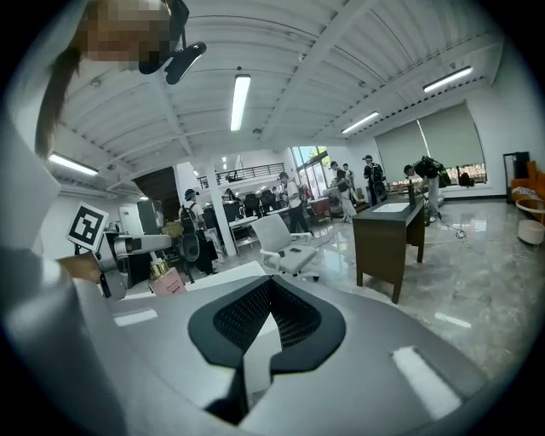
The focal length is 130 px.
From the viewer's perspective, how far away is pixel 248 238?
325.7 centimetres

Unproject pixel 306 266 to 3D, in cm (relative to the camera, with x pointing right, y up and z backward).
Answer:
(49.9, -77.2, -178.6)

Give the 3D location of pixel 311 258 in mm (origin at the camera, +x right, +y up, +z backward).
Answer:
(395, -464, -1266)

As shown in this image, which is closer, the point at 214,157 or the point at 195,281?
the point at 195,281

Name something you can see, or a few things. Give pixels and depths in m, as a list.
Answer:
- white chair (284,243): 1.576 m
- bottle (167,281): 0.196 m
- dark desk (388,239): 0.743 m

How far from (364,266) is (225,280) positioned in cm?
120.7

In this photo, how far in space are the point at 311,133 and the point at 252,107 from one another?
7.436 ft

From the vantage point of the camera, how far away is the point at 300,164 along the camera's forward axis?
493.3 centimetres

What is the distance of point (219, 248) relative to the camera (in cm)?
255.7

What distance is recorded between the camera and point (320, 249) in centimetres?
219.9

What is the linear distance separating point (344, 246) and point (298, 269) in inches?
52.98

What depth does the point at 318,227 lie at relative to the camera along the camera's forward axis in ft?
11.527

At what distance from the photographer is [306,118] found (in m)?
2.733

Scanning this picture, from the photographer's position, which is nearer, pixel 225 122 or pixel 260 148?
pixel 225 122

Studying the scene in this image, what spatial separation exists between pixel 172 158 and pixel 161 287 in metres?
3.578

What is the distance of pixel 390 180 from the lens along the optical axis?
3441 millimetres

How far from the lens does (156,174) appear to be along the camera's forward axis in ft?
9.502

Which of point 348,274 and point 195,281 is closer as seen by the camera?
point 195,281
